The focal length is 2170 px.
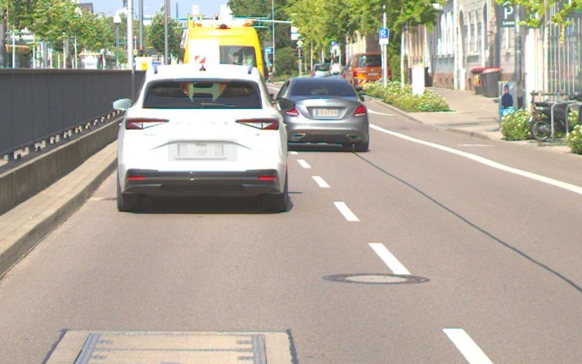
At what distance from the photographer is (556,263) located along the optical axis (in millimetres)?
17038

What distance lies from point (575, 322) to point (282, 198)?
12.0 meters

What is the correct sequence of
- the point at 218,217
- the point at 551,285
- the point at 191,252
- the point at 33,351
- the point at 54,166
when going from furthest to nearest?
1. the point at 54,166
2. the point at 218,217
3. the point at 191,252
4. the point at 551,285
5. the point at 33,351

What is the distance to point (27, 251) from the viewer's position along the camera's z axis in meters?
16.7

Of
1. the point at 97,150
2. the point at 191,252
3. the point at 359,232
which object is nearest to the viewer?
the point at 191,252

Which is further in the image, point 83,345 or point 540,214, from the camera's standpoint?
point 540,214

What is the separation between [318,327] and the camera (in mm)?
12672

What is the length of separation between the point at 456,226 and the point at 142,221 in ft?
9.97

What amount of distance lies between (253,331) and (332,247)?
5619 millimetres

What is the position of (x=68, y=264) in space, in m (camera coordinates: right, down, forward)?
(-1.68, 0.62, 16.40)

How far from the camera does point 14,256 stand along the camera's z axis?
15.5 meters

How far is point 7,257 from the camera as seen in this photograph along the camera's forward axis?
15.4 meters

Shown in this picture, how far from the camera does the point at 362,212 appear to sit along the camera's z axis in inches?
895

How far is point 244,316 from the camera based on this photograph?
1317 centimetres

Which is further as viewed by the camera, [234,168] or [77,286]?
[234,168]

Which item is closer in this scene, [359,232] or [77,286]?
[77,286]

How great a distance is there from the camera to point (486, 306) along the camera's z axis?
14.2 m

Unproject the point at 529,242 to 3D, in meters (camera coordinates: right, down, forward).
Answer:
(2.10, 0.52, 19.22)

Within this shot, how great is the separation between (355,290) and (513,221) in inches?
281

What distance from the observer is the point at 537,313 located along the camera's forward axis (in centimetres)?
1355

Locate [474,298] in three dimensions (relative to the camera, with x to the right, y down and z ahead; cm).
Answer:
(121, 76, 1438)

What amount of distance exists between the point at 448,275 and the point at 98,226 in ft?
16.6

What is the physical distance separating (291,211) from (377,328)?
1012cm
